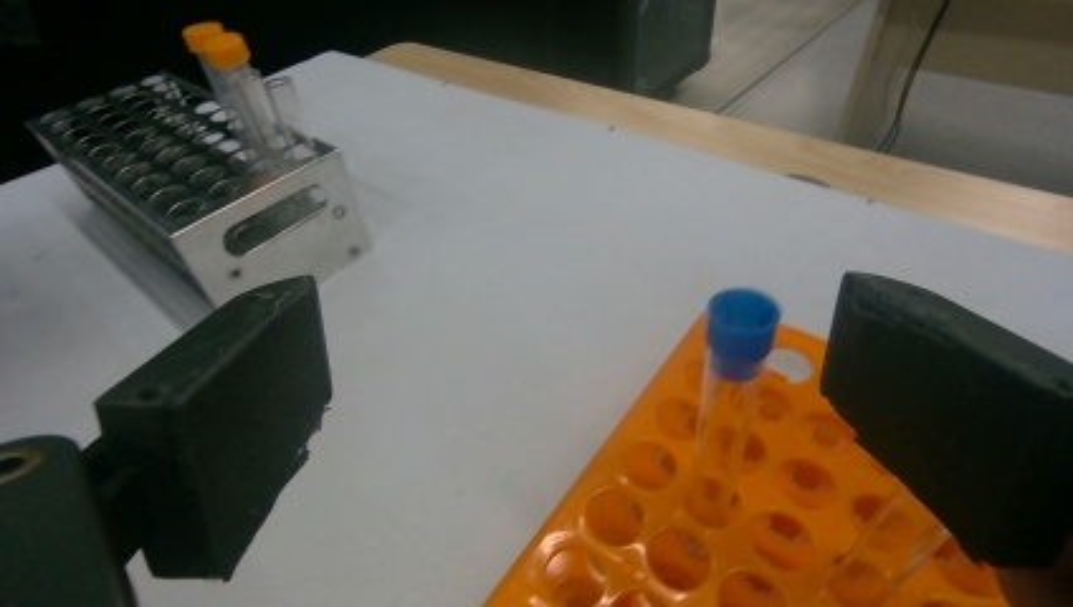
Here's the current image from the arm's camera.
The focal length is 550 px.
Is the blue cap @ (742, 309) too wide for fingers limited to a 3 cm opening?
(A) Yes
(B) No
B
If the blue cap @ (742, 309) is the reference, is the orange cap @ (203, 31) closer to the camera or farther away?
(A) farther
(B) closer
A
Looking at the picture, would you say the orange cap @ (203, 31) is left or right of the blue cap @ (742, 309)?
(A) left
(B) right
A
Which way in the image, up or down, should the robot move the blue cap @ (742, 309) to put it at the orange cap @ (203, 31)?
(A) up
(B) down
A
